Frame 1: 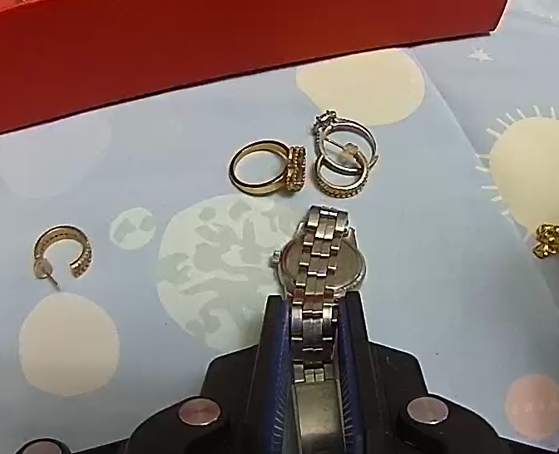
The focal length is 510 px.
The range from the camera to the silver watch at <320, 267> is 139 millimeters.
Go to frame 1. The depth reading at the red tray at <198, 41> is 164 millimeters.
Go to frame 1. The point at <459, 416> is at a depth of 77 millimeters.
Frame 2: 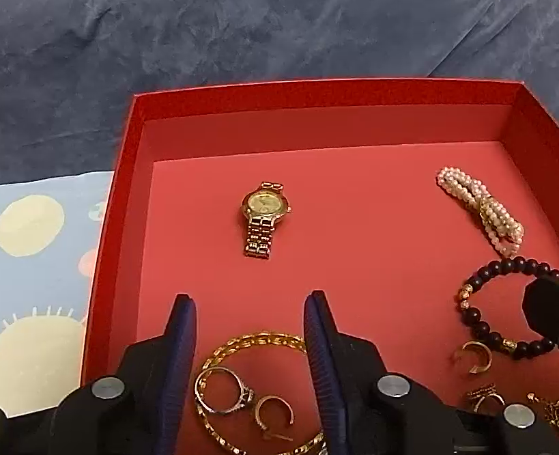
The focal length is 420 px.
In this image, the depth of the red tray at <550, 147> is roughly 212 millimeters.
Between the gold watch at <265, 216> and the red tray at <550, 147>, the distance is 174 millimeters.
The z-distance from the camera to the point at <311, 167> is 243 millimeters.
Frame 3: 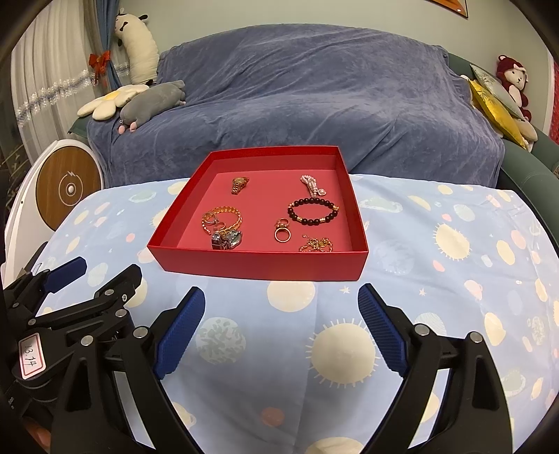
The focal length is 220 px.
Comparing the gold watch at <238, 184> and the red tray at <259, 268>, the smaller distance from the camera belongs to the red tray.
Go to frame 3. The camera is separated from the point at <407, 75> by 844 millimeters.
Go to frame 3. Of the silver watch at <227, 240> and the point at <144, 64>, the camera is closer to the silver watch at <227, 240>.
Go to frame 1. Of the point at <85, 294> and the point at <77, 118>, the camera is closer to the point at <85, 294>.
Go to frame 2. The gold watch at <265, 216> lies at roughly 201 millimeters from the camera.
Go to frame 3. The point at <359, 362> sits 157 millimeters from the camera.
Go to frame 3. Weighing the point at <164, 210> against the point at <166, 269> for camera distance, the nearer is the point at <166, 269>.
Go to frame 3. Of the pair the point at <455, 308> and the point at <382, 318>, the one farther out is the point at <455, 308>.
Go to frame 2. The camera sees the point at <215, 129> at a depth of 232 millimeters.
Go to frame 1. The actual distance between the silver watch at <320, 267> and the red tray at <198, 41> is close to 86 millimeters.
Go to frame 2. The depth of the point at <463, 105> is 238 millimeters.
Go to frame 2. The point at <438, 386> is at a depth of 165 millimeters.
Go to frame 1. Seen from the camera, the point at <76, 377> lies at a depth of 125 millimeters.
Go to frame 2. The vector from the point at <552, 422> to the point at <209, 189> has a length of 214 millimeters.
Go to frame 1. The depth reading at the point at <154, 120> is 172 millimeters.
